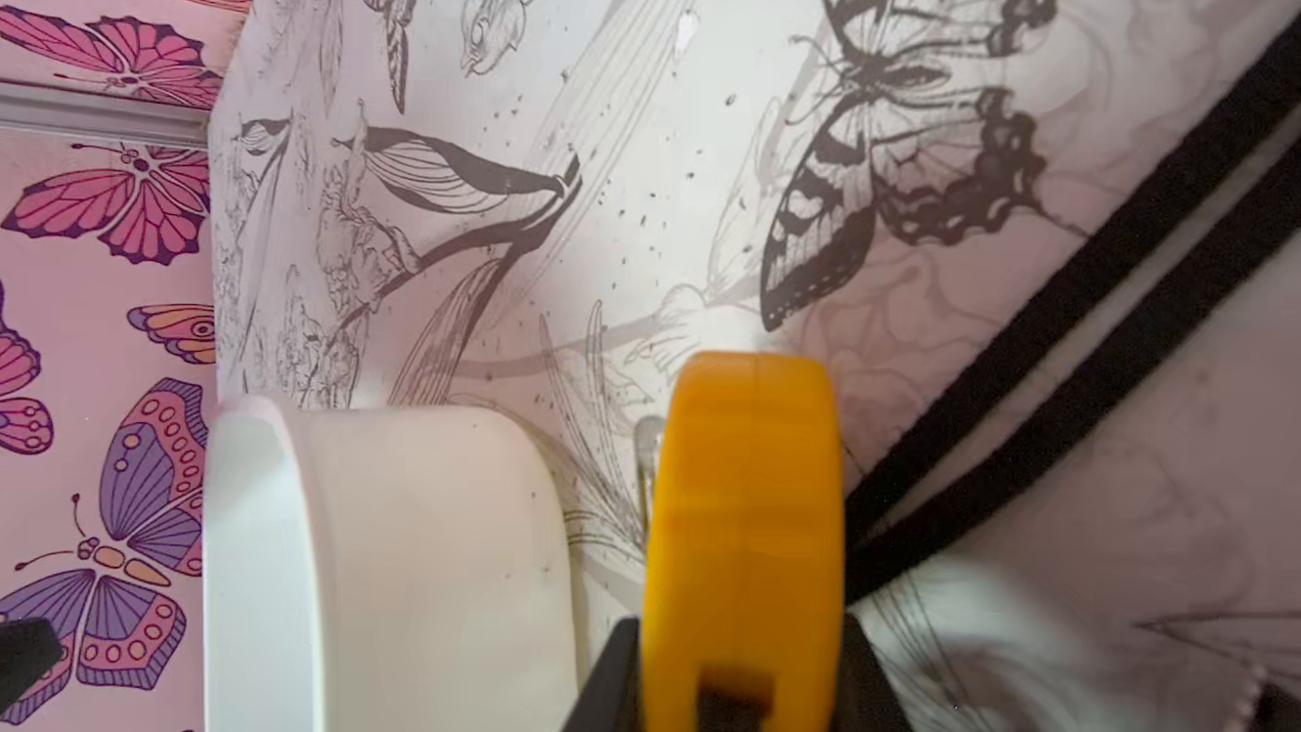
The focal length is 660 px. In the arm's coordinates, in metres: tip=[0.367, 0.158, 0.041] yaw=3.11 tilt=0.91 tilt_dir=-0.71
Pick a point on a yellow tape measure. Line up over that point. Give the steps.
Yellow tape measure: at (746, 497)
Spot straight below the gripper: (862, 592)
Offset right in the image ≈ 0.012 m (measured in the arm's xy plane; from this camera angle, the point appears left of the landing spot)
Offset up in the image ≈ 0.025 m
Image right, in the arm's axes = (cos(yaw), sin(yaw)) = (cos(3.11), sin(3.11)) = (-1.000, 0.032)
Image up, in the arm's axes = (-sin(yaw), cos(yaw)) = (-0.032, -1.000)
Move = offset right × image right + offset up × image up = 0.012 × (-1.000, 0.032) + 0.025 × (-0.032, -1.000) = (-0.013, -0.025) m
New position = tip + move = (0.367, 0.158) + (-0.013, -0.025) = (0.354, 0.133) m
Length of the move = √((-0.013)² + (-0.025)²) = 0.028 m
Lined up to begin with (within 0.02 m)? 0.028 ≥ 0.02, so no
